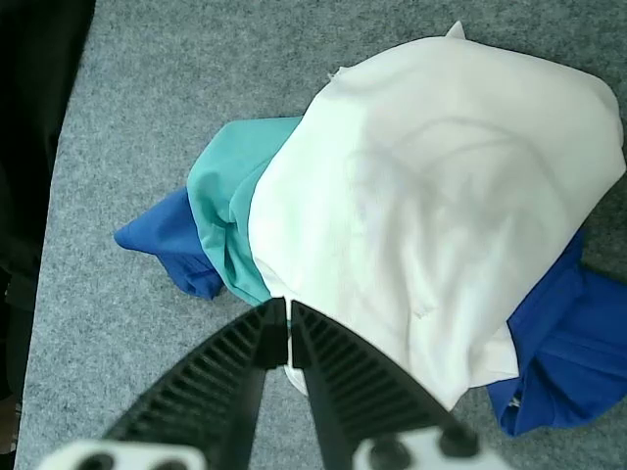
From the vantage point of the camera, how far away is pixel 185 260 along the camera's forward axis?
326 millimetres

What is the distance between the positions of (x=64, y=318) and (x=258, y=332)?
0.352 meters

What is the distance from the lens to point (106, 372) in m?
0.375

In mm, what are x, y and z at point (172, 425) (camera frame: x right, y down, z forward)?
(-26, 36, 83)

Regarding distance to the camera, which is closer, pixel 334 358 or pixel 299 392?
pixel 334 358

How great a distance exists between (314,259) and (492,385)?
12.5cm

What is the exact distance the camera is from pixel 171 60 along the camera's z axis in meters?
0.376

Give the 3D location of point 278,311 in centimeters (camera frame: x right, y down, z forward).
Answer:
(-0.9, 2.2, 12.6)

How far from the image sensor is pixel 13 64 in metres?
0.411

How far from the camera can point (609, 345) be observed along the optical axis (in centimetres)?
24.4

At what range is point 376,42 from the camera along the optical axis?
0.317 m

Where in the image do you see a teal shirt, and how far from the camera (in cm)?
(220,210), 29.2 cm

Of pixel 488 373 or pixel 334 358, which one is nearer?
pixel 334 358

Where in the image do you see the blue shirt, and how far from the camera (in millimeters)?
(568, 347), 248 millimeters

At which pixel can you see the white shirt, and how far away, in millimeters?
(441, 187), 234 millimeters

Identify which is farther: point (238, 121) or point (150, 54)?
point (150, 54)

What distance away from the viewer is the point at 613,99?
0.762 ft

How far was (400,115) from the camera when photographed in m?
0.234

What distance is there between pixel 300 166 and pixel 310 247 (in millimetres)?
48

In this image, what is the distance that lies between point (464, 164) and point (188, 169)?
22.3cm
